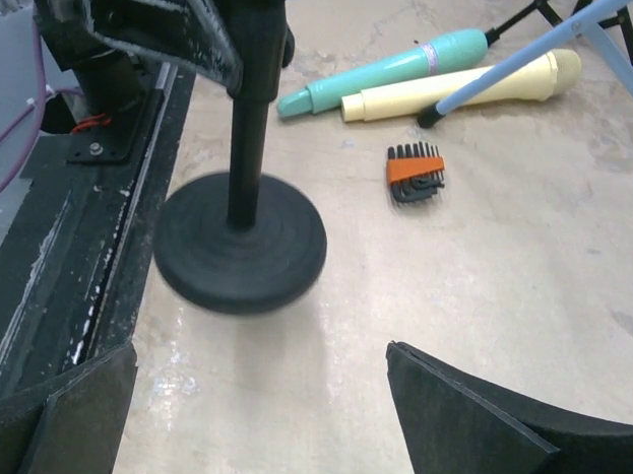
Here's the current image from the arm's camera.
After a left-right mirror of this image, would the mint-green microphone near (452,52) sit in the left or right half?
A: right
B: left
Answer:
B
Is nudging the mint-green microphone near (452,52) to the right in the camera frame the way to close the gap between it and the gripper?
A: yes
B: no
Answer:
B
